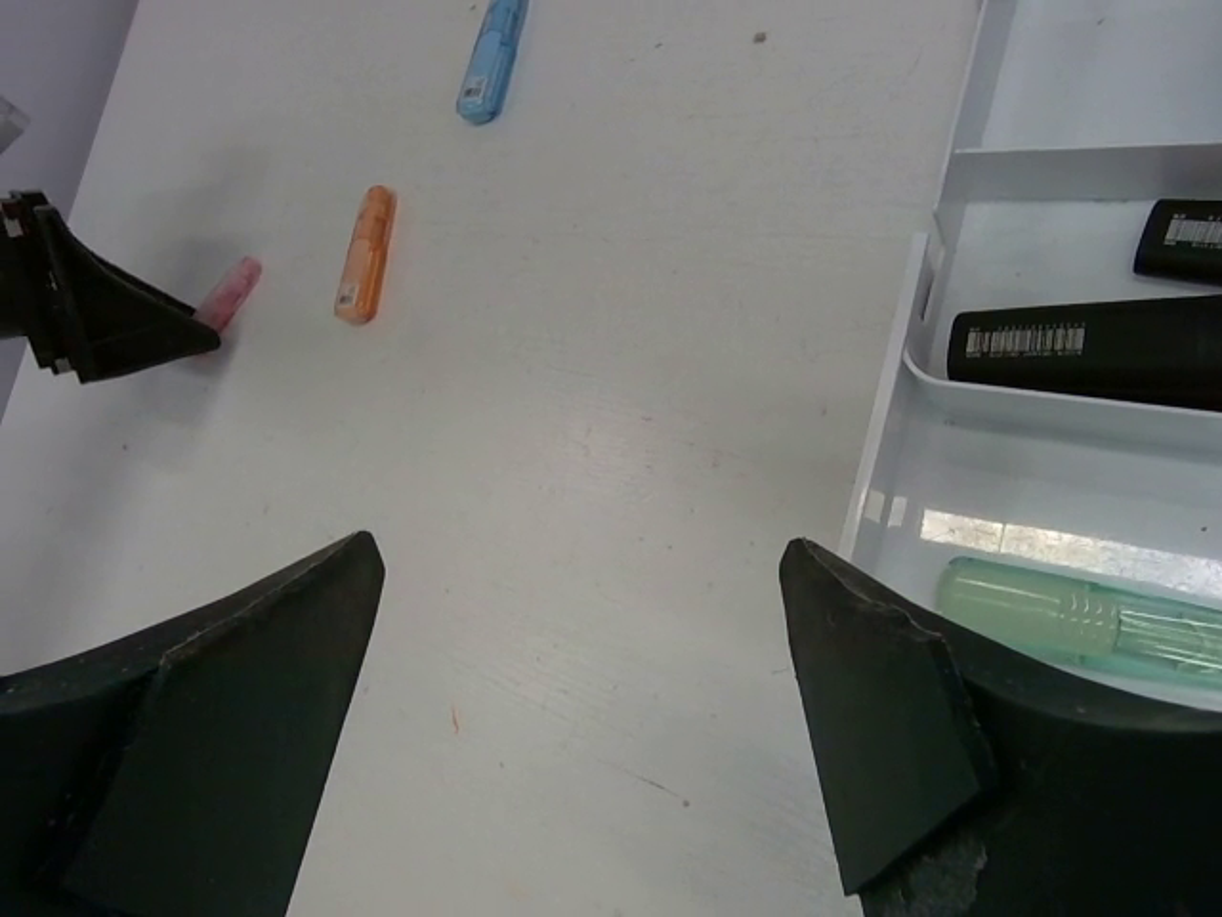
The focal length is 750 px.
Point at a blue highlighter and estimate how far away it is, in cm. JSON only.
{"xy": [485, 85], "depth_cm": 41.1}
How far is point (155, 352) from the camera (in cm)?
47.7
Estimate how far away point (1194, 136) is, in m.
0.238
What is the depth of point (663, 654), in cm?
30.2
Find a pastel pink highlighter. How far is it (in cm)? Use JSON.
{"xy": [226, 297], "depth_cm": 52.4}
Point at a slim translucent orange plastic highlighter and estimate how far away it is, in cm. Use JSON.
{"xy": [358, 297], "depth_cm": 43.2}
